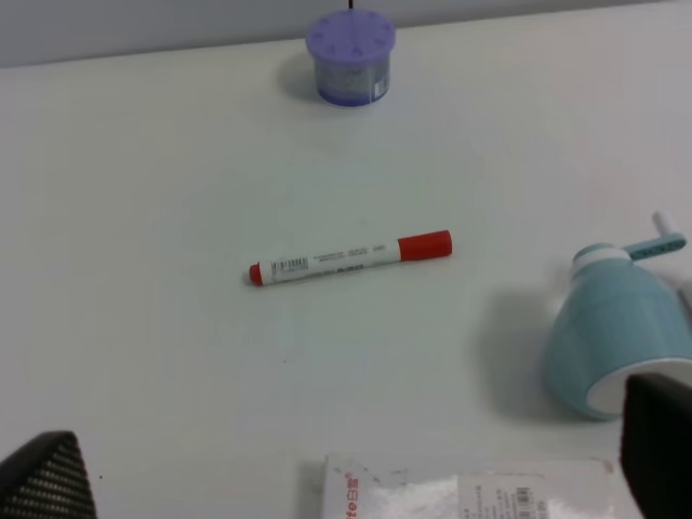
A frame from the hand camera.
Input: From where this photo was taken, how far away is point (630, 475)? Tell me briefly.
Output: Maybe 9.1cm.
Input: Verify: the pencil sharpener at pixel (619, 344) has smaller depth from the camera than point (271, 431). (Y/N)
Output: Y.
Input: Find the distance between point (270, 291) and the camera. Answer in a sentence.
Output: I'd say 42.2cm.
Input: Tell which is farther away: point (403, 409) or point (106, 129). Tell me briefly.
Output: Point (106, 129), I'd say.
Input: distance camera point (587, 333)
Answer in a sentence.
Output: The camera is 32.4cm from point (587, 333).
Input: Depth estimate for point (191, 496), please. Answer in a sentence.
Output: I'd estimate 33.6cm.
